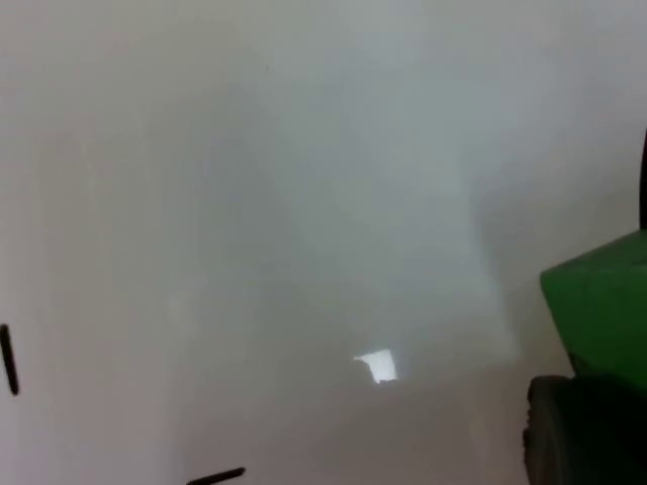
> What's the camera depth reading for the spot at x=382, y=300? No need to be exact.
129 mm
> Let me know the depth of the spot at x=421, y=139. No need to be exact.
135 mm
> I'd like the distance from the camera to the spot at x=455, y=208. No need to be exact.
134 mm
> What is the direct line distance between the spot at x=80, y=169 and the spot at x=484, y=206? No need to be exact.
83 mm
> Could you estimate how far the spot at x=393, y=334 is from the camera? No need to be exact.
128 mm
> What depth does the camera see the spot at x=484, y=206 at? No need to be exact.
135 mm
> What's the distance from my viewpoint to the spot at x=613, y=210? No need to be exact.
139 mm
